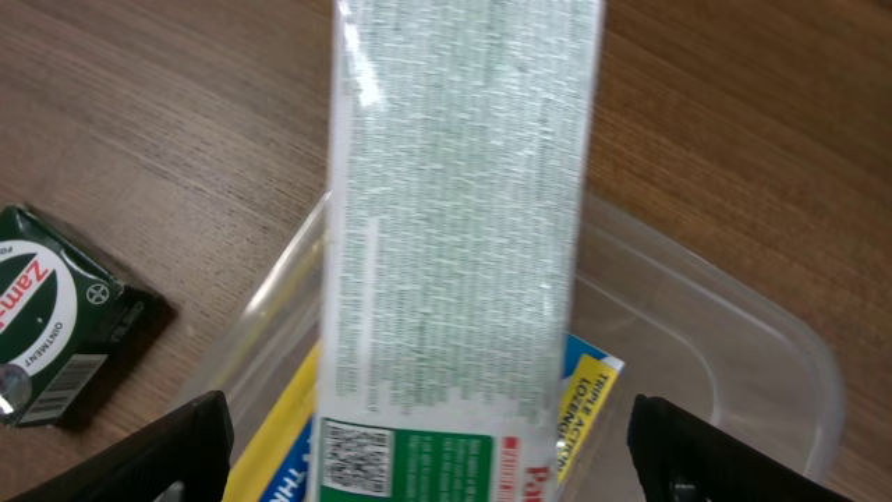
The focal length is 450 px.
- sideways alignment to the container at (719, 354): 12.7 cm to the right.
- side offset from the fingertips to the dark green box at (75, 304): 14.1 cm to the left.
- fingertip advance needed to reach the container: 9.6 cm.
- remaining end effector advance to the dark green box: 7.5 cm.
